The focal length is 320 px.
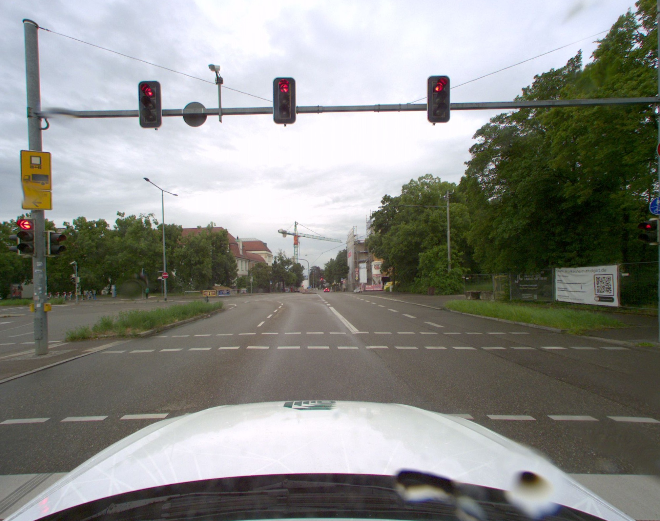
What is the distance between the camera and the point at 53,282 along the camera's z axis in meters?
47.5

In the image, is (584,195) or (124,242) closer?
(584,195)

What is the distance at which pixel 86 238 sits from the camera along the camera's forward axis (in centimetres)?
4595

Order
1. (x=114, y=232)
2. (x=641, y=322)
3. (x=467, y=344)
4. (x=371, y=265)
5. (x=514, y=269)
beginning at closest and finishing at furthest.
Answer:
(x=467, y=344)
(x=641, y=322)
(x=514, y=269)
(x=114, y=232)
(x=371, y=265)

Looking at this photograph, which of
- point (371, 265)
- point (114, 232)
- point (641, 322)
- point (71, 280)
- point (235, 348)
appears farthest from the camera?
point (371, 265)

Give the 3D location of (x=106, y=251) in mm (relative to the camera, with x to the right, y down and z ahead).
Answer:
(-36743, -1488, 49518)

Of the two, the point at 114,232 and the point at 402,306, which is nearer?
the point at 402,306

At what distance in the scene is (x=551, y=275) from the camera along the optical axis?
18051 mm

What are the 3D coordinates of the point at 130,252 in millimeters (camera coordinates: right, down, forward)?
(-33966, -1375, 51517)

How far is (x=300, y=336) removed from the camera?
8935 mm

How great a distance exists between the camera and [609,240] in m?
20.0

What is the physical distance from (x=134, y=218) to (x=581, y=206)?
63.5 metres

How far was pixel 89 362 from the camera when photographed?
241 inches

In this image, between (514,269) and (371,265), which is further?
(371,265)

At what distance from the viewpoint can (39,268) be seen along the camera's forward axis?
42445mm

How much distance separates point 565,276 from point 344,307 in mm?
11488

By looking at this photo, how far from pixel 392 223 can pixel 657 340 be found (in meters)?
36.6

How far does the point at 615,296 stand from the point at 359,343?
13071 millimetres

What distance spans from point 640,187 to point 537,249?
833 centimetres

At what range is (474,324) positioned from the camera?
39.4ft

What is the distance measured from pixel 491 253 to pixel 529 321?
10.0 metres

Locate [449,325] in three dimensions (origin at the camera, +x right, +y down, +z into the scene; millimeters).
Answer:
(4258, 2339, 11713)

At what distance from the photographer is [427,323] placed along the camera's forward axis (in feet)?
39.8
